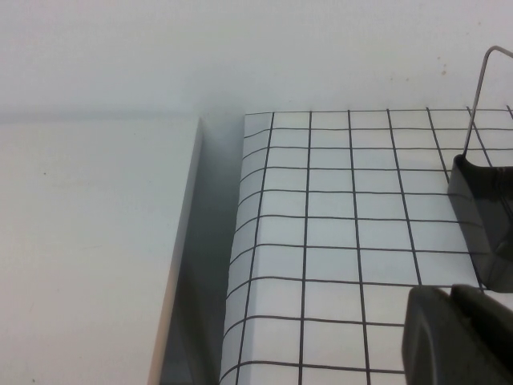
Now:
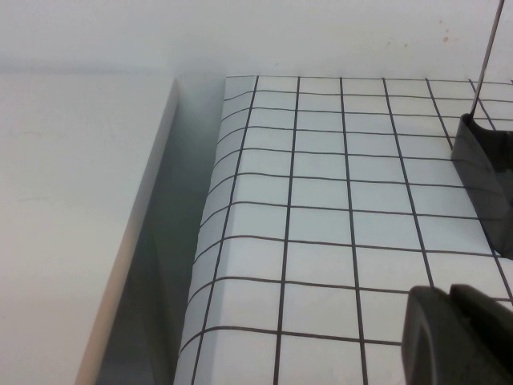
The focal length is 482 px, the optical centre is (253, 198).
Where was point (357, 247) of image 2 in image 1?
[364, 284]
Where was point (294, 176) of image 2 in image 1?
[309, 216]
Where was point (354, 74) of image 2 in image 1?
[361, 107]
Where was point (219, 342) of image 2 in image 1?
[252, 374]
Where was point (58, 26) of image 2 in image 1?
[94, 79]
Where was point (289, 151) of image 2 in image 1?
[304, 192]
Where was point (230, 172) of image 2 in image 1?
[253, 213]
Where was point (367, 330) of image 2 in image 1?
[372, 361]
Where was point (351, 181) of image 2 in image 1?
[358, 220]
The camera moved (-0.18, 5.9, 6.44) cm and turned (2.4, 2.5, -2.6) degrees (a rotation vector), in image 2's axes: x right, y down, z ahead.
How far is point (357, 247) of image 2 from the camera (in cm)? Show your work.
Same point in image 1: (364, 284)
Lens distortion: small
Corrected for the turn = (364, 284) rotated by (-2.4, -2.5, 2.6) degrees = (338, 309)
Disparity in y = 309 − 247 = 62 px
Pixels from centre = 309 − 198 = 111 px
Depth = (focal length × move down − pixels from centre × move ahead) ÷ disparity = (482 × 5.9 − 111 × 6.44) ÷ 62 = (2843.8 − 714.84) ÷ 62 = 2128.96 ÷ 62 = 34.3 cm
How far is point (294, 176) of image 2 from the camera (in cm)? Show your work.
Same point in image 1: (309, 216)
Lens distortion: small
Corrected for the turn = (309, 216) rotated by (-2.4, -2.5, 2.6) degrees = (287, 238)
Disparity in y = 238 − 176 = 62 px
Pixels from centre = 238 − 198 = 40 px
Depth = (focal length × move down − pixels from centre × move ahead) ÷ disparity = (482 × 5.9 − 40 × 6.44) ÷ 62 = (2843.8 − 257.6) ÷ 62 = 2586.2 ÷ 62 = 41.7 cm
